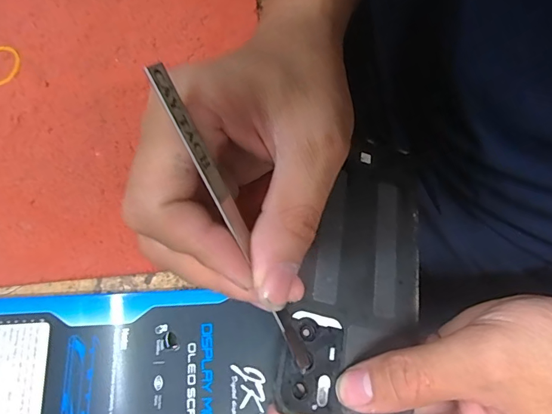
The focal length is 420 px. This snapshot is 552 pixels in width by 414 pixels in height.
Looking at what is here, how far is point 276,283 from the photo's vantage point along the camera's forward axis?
0.152m

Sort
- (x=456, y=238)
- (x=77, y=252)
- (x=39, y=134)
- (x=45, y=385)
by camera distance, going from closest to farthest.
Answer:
1. (x=45, y=385)
2. (x=77, y=252)
3. (x=39, y=134)
4. (x=456, y=238)

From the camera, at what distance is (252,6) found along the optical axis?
27.2cm

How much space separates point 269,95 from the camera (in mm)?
158

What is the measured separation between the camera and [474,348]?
0.540 ft

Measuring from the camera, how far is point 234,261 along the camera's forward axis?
147 millimetres

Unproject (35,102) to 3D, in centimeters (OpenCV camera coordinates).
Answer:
(-14.6, -6.4, 25.7)

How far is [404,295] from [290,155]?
0.107 meters

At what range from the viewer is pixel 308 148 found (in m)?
0.158

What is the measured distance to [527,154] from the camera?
0.295m

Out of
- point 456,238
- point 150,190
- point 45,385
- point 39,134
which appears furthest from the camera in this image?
point 456,238

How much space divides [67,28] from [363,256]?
233 millimetres

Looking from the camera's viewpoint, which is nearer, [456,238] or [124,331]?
[124,331]

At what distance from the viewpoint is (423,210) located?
0.378m

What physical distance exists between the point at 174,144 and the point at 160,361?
0.114 metres

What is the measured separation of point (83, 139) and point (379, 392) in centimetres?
20.8

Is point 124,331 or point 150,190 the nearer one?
point 150,190

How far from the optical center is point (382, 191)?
0.241m

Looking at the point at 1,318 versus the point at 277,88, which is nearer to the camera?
the point at 277,88

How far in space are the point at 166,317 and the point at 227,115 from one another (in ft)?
0.357

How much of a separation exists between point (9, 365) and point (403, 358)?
18.2 centimetres

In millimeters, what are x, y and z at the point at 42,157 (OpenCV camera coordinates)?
(-135, -29, 246)

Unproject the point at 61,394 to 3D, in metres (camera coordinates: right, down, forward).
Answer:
(-0.100, 0.087, 0.197)
